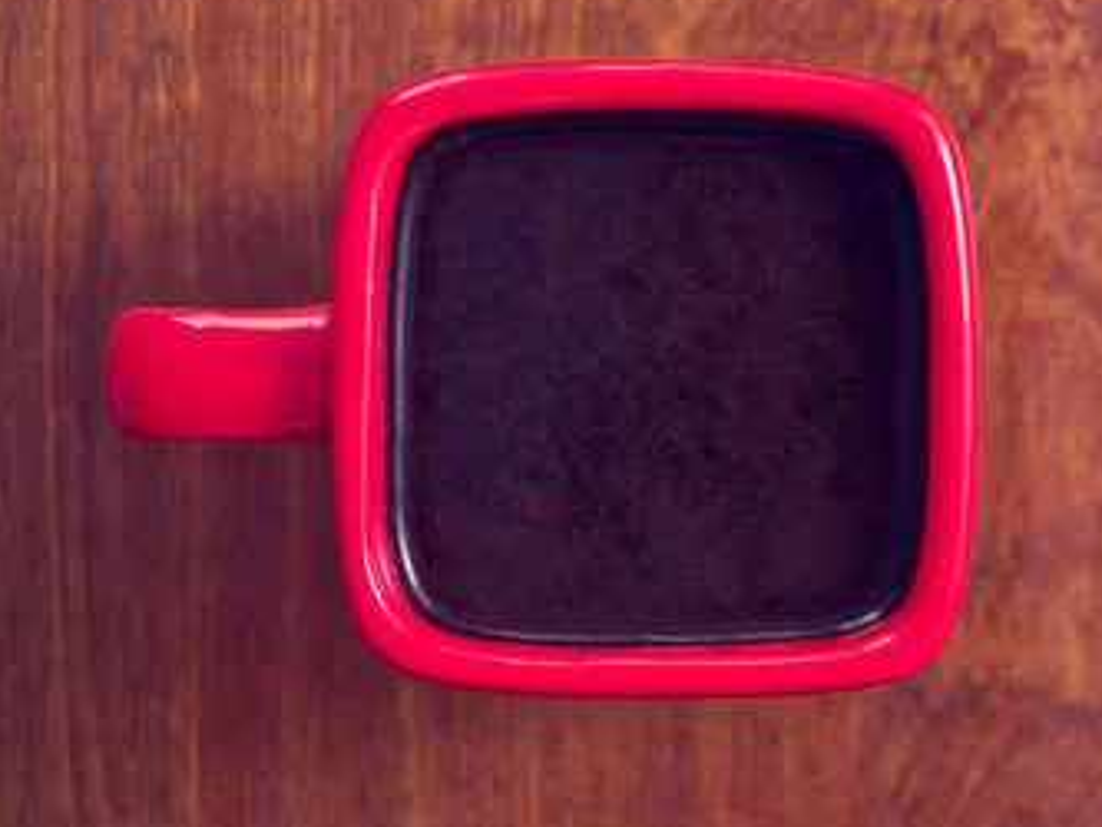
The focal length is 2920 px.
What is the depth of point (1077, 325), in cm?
43.5
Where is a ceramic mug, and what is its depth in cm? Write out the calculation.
Pixel: (627, 378)
Opposite edges: (110, 365), (977, 391)
Size in pixels = sqrt((977 - 110)**2 + (391 - 365)**2) = 867 px
Actual size ~ 11.8 cm
Depth = focal length * actual size / size in pixels = 2920 * 11.8 / 867 = 39.7 cm
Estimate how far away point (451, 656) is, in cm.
39.2
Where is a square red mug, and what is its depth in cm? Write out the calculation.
Pixel: (355, 378)
Opposite edges: (110, 365), (977, 385)
Size in pixels = sqrt((977 - 110)**2 + (385 - 365)**2) = 867 px
Actual size ~ 11.5 cm
Depth = focal length * actual size / size in pixels = 2920 * 11.5 / 867 = 38.7 cm
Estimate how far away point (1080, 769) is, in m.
0.44
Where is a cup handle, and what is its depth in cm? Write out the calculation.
Pixel: (223, 375)
Opposite edges: (107, 368), (329, 375)
Size in pixels = sqrt((329 - 107)**2 + (375 - 368)**2) = 222 px
Actual size ~ 3.0 cm
Depth = focal length * actual size / size in pixels = 2920 * 3.0 / 222 = 39.5 cm
